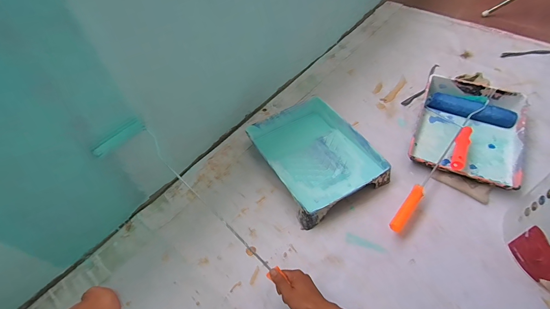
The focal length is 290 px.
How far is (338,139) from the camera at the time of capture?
859 mm

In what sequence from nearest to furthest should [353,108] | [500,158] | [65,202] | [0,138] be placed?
1. [0,138]
2. [65,202]
3. [500,158]
4. [353,108]

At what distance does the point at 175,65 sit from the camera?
690mm

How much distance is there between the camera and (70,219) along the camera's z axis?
24.66 inches

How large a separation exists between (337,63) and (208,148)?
58.5 centimetres

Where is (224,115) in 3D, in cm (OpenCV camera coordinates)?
(-15.4, -11.9, 89.1)

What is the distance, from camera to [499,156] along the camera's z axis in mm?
790

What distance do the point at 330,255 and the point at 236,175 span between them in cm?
34.1

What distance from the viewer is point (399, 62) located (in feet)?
3.476

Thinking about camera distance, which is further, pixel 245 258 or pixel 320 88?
pixel 320 88

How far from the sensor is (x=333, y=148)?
84.5cm

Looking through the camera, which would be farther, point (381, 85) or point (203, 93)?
point (381, 85)

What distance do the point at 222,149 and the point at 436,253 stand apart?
2.060ft

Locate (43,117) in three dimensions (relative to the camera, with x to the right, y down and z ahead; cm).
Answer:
(-40.2, -6.3, 50.5)

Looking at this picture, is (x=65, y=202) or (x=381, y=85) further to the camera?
(x=381, y=85)

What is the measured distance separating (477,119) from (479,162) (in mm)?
153

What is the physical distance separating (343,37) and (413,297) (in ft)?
3.232

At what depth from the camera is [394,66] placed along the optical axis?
1.052m

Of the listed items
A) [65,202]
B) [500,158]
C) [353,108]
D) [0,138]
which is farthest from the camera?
[353,108]

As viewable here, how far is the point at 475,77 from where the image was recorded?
968mm

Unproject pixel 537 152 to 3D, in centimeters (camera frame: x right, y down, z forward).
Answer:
(72.6, -0.6, 81.1)

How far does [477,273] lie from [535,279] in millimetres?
110

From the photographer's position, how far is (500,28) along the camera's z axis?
3.834 feet
